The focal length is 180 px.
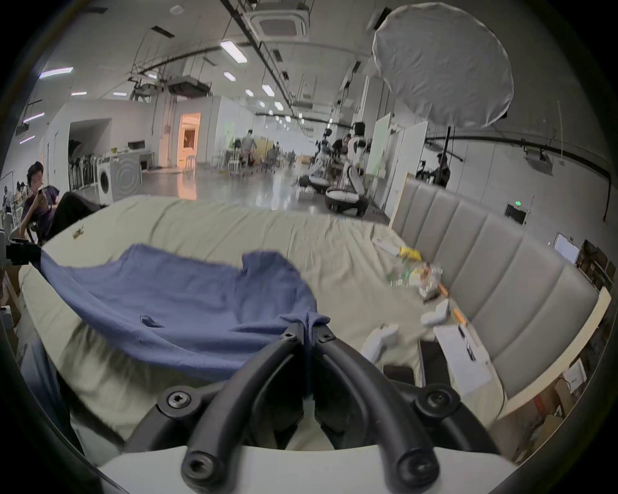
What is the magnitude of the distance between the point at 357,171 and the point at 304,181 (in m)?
1.511

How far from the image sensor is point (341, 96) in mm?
5663

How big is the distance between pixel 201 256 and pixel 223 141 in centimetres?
762.8

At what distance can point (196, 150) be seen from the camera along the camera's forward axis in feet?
18.581

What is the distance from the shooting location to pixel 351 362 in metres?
0.066

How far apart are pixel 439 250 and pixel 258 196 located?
323.0 centimetres

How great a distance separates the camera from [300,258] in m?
0.623

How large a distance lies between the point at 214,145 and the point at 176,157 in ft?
5.884

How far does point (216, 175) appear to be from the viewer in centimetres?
473.8

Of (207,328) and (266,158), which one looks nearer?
(207,328)

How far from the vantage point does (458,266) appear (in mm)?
516

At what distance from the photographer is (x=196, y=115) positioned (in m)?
5.050

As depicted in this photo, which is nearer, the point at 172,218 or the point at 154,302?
the point at 154,302

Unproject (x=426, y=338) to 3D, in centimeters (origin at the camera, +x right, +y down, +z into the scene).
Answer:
(29.9, 23.4, 36.9)

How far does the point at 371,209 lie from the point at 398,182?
2.732ft

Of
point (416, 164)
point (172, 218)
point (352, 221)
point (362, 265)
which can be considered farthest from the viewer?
point (416, 164)

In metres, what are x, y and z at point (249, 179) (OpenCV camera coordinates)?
(-1.637, -1.867, 4.628)

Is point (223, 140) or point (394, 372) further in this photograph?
point (223, 140)

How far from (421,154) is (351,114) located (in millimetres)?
5529

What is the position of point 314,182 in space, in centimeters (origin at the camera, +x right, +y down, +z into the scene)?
(11.6, -142.2, 384.7)

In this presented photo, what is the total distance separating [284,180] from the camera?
4942mm

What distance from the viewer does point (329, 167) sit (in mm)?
3907

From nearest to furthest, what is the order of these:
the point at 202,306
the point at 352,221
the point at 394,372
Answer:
the point at 394,372 → the point at 202,306 → the point at 352,221
